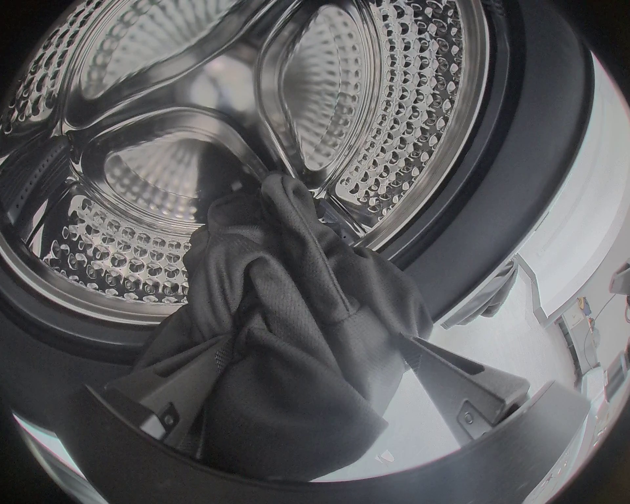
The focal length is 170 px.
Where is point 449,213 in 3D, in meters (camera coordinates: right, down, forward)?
(0.102, -0.030, 0.106)

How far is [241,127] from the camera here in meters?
0.18

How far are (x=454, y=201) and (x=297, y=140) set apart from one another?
0.24 m

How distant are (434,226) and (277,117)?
0.771ft

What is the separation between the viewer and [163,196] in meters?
0.21

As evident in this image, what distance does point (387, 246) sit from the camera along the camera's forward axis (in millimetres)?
143

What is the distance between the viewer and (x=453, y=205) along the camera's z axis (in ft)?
0.34

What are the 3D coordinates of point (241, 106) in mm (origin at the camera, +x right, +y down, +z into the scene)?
(-90, -180, 160)

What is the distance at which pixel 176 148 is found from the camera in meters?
0.17

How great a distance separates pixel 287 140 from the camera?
0.23m

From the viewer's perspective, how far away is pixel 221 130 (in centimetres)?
17.3

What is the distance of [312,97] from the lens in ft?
0.65

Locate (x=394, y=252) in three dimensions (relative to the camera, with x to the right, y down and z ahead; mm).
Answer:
(68, 0, 138)

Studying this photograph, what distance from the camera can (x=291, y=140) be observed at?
0.24m
